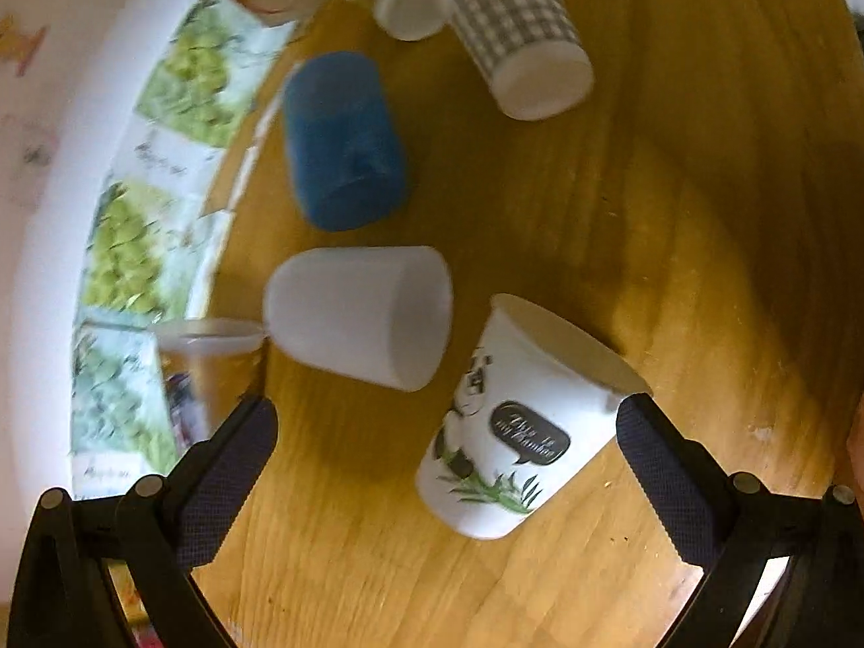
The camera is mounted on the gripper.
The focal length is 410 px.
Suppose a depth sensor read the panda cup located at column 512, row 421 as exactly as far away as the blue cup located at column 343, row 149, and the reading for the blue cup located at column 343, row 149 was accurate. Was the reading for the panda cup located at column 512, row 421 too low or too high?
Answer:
too high
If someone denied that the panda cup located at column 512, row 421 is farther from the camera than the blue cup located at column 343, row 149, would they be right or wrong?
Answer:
right
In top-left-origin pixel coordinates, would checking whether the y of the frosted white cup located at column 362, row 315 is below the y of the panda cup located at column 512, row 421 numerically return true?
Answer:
yes
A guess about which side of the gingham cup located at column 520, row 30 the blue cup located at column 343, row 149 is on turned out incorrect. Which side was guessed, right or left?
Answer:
right
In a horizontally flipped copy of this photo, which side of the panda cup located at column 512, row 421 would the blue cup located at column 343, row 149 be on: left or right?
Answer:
right
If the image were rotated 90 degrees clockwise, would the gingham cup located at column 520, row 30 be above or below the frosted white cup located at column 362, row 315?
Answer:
below
